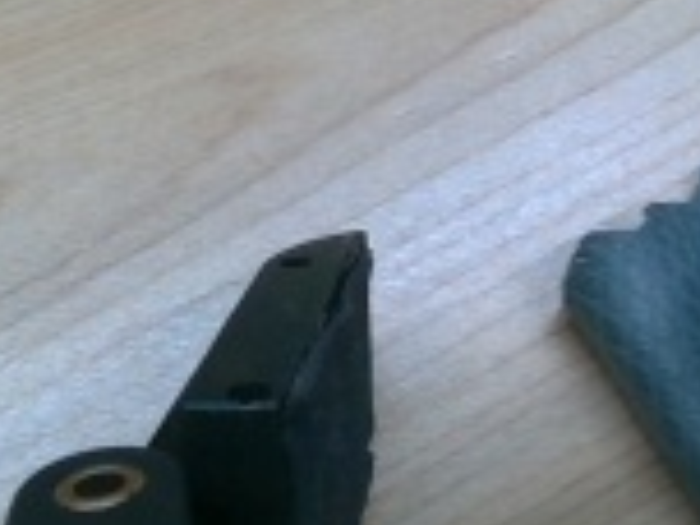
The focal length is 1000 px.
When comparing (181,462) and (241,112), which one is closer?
(181,462)

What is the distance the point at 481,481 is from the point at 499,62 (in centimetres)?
5.4

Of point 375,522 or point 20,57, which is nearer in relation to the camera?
point 375,522

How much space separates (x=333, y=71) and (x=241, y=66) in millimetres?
11

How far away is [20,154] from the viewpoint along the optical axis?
0.12m

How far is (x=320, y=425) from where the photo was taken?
0.250 feet

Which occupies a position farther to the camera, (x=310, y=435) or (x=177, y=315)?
(x=177, y=315)

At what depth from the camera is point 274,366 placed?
0.240 feet

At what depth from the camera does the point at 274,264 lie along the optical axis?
3.51 inches

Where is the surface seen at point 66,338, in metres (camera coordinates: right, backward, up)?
(-0.030, -0.114, -0.008)

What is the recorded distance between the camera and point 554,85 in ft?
0.42

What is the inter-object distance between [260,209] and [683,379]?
0.05 meters

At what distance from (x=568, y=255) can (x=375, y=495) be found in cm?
3.6

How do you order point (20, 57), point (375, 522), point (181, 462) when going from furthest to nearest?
point (20, 57) → point (375, 522) → point (181, 462)

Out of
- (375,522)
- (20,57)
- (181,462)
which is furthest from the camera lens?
(20,57)

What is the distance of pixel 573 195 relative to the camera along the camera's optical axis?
121 millimetres

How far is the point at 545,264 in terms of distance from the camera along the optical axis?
0.383 feet

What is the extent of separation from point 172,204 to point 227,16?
0.090 ft

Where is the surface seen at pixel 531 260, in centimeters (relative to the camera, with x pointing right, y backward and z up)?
(2.2, -11.7, 0.0)

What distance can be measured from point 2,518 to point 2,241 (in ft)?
0.10

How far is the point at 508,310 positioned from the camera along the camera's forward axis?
11.5 centimetres

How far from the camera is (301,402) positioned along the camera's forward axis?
7.2cm

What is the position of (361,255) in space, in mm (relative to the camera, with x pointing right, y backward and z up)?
(1, -92, 1)
